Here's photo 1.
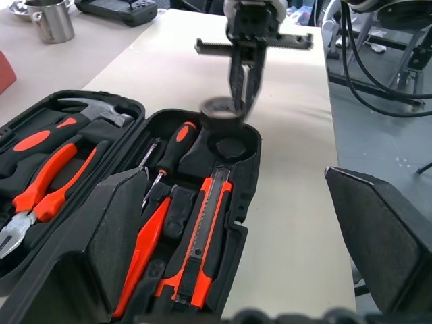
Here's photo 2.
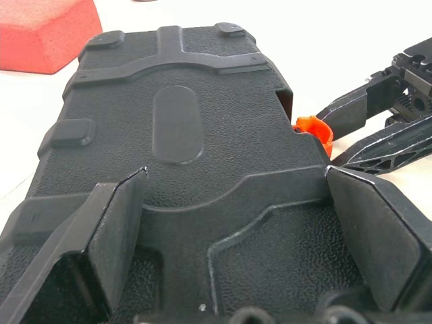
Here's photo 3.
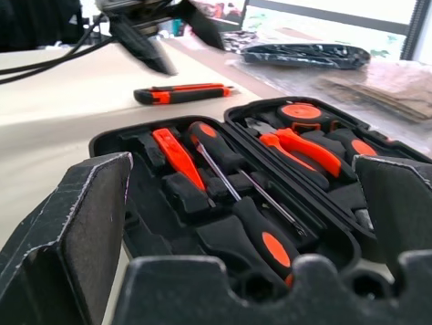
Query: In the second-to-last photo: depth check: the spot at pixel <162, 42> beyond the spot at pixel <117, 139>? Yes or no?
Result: yes
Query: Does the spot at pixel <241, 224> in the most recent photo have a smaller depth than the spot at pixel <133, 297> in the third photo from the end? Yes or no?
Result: no
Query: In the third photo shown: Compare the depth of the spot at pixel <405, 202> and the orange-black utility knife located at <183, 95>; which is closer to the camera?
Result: spot at pixel <405, 202>
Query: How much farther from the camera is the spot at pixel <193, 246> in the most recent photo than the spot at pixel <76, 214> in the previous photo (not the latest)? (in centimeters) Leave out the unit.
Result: 19.0
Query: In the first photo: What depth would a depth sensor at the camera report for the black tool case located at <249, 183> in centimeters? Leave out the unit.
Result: 26.9
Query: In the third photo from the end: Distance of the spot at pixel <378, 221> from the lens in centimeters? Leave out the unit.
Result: 7.1
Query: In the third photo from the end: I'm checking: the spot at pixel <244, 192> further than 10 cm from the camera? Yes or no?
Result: yes
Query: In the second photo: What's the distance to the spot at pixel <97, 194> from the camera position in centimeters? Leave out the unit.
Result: 7.3
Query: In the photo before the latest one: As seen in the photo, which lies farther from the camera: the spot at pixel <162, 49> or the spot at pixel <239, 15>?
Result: spot at pixel <239, 15>
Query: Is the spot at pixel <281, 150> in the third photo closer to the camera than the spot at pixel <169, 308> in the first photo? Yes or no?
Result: no
